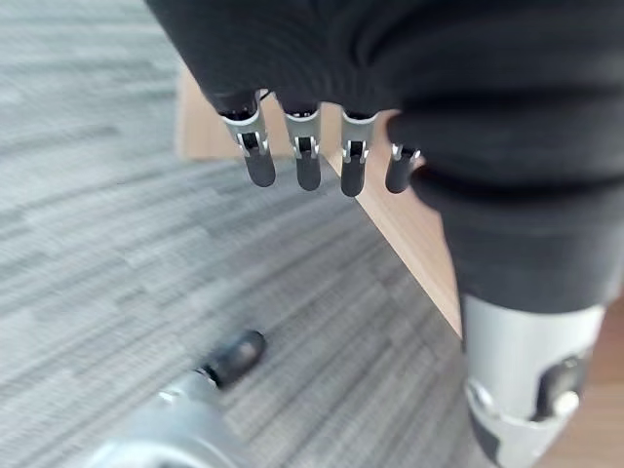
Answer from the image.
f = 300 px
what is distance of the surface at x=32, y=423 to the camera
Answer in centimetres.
47.3
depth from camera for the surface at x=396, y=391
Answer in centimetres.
75.8
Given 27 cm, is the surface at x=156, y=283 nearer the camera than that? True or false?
false
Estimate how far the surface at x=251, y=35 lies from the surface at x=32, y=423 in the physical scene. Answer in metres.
0.673
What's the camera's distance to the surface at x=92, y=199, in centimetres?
62.3
